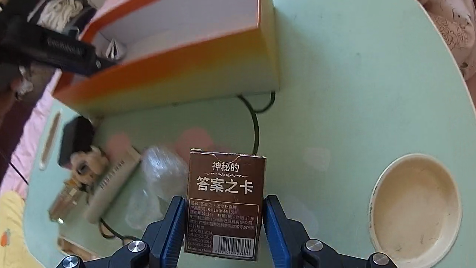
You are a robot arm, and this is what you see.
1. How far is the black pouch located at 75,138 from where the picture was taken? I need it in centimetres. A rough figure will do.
22
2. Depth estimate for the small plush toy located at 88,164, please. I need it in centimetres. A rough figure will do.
19
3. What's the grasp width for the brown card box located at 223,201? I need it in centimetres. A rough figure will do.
4
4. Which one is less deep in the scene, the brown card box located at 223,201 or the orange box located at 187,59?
brown card box
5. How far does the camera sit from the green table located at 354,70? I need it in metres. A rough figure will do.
0.16
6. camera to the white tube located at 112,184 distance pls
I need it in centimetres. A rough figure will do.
19
